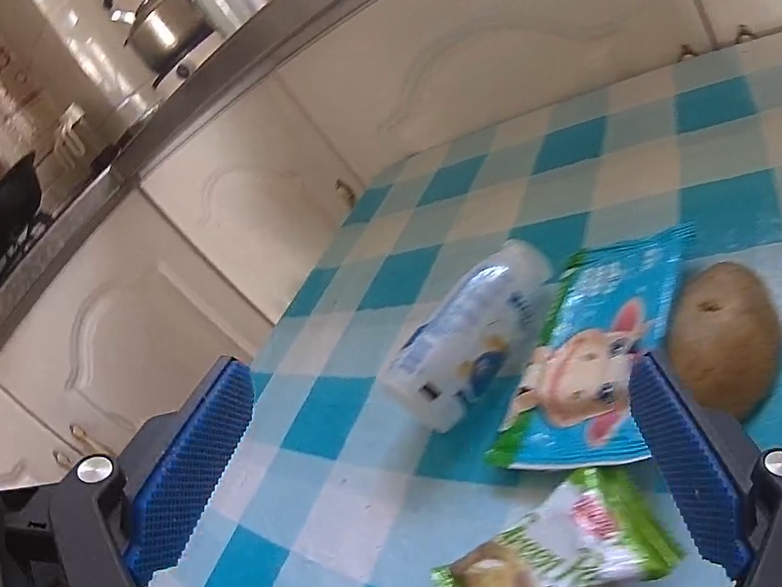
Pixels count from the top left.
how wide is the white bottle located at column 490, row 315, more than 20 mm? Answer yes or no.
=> Yes.
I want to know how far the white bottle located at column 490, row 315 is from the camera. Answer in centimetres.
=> Roughly 22.1 cm.
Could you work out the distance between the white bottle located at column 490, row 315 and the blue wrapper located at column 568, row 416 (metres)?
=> 0.058 m or so.
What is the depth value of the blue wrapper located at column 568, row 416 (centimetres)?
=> Close to 18.3 cm.
